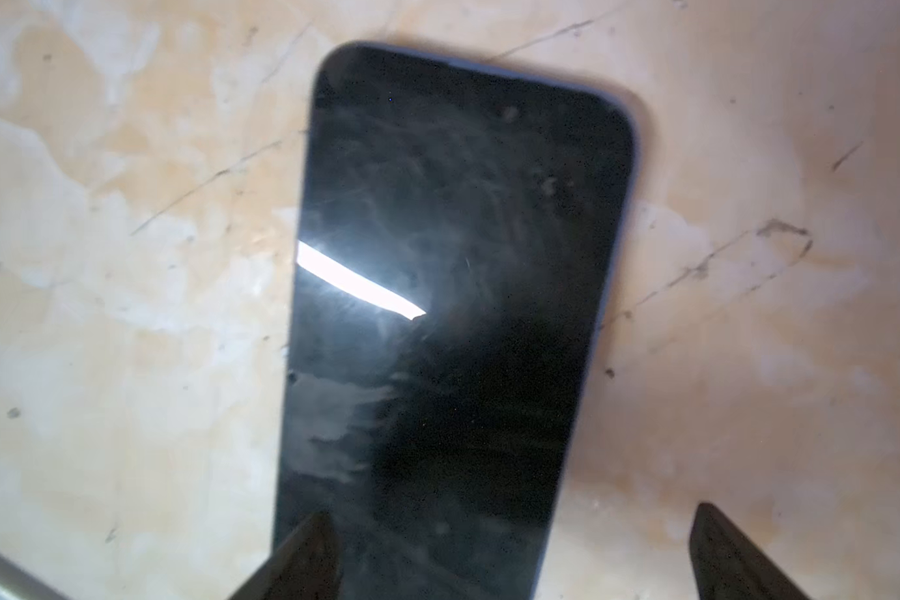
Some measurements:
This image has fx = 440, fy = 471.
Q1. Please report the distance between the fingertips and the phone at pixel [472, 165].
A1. 76 millimeters.

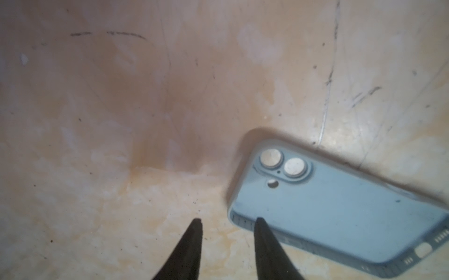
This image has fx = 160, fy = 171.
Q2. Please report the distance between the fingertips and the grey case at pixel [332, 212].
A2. 86 millimeters.

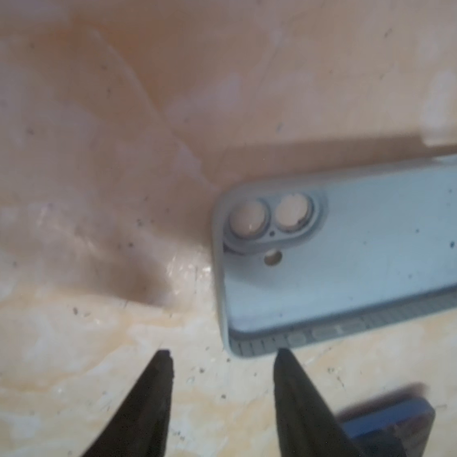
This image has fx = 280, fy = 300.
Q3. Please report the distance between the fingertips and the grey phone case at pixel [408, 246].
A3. 99 millimeters.

